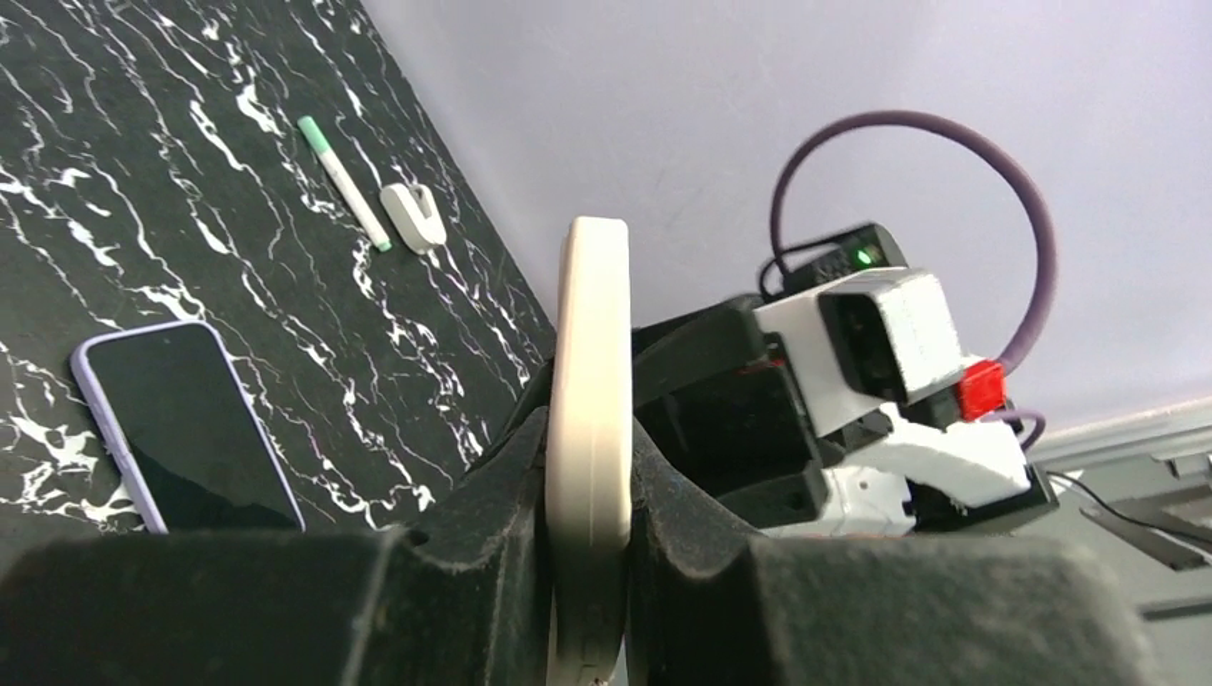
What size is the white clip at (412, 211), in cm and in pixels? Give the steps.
Physical span ≈ 6.5 cm
Opposite edges: (399, 183), (431, 248)
Span in pixels = √((431 − 399)² + (248 − 183)²) = 72 px
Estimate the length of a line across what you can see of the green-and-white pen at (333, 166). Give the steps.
Physical span ≈ 12.4 cm
Opposite edges: (302, 117), (387, 249)
Span in pixels = √((387 − 302)² + (249 − 117)²) = 157 px
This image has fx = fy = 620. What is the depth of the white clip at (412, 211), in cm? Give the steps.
Depth = focal length × physical span ÷ span in pixels = 620 × 6.5 ÷ 72 = 56.0 cm
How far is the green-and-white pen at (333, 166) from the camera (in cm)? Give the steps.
Depth = focal length × physical span ÷ span in pixels = 620 × 12.4 ÷ 157 = 49.0 cm
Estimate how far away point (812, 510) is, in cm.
23.4
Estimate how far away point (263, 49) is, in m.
0.497
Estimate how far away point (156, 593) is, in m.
0.032
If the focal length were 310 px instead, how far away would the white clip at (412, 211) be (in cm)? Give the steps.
Depth = focal length × physical span ÷ span in pixels = 310 × 6.5 ÷ 72 = 28.0 cm
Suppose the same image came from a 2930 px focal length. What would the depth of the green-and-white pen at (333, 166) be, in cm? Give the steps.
Depth = focal length × physical span ÷ span in pixels = 2930 × 12.4 ÷ 157 = 231.4 cm
